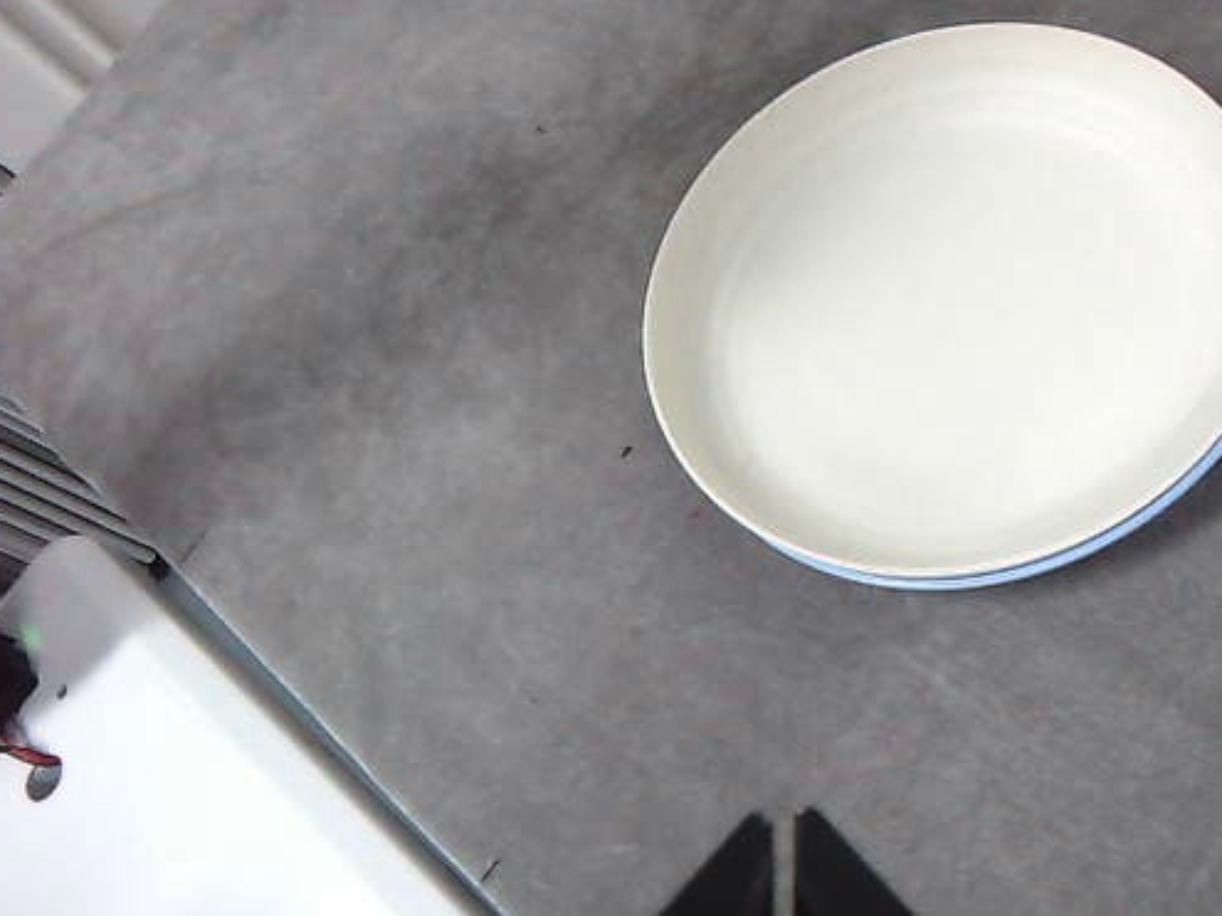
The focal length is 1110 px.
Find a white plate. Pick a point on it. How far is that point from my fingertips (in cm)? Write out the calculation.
Where the fingertips would meet: at (786, 849), depth ≈ 12.3 cm
White plate: at (973, 290), depth ≈ 38.4 cm
Forward = object depth - fingertip depth = 38.4 - 12.3 = 26.1 cm
Right of the fingertips ≈ 6.7 cm
Down from the fingertips ≈ -13.0 cm
Distance = sqrt(forward^2 + right^2 + down^2) = sqrt(26.1^2 + 6.7^2 + (-13.0)^2) = 29.9 cm
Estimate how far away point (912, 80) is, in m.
0.41
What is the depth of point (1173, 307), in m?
0.35
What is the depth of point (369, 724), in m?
0.41
